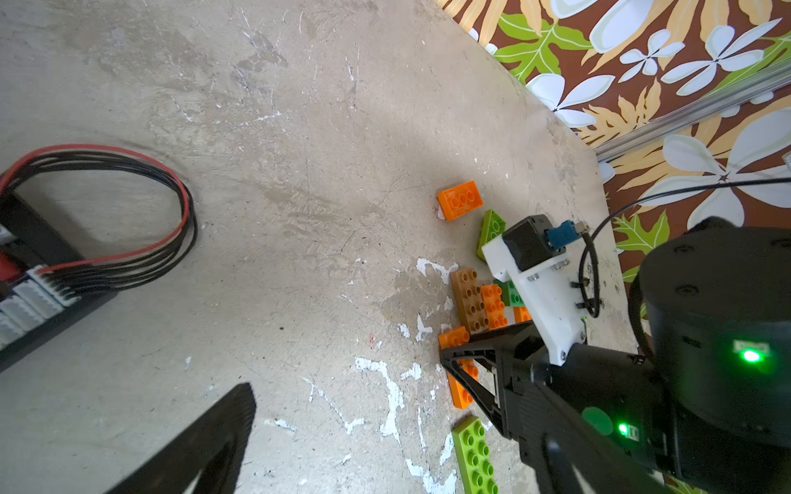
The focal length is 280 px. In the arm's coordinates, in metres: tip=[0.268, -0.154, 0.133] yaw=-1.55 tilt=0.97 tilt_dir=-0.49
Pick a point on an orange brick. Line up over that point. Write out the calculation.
Orange brick: pixel (459, 199)
Spot straight below the gripper: (289, 373)
Gap right in the image ≈ 0.169 m
Gap up in the image ≈ 0.166 m
Image right, in the arm's axes = (cos(yaw), sin(yaw)) = (cos(-1.55), sin(-1.55)) = (0.021, -1.000)
Image up, in the arm's axes = (-sin(yaw), cos(yaw)) = (1.000, 0.021)
Move = gap right × image right + gap up × image up = 0.169 × (0.021, -1.000) + 0.166 × (1.000, 0.021) = (0.170, -0.166) m
Target = tip + move = (0.268, -0.154) + (0.170, -0.166) = (0.438, -0.320) m
Length of the move = √(0.170² + (-0.166)²) = 0.238 m
Already lined up (within 0.02 m)? 0.238 ≥ 0.02, so no
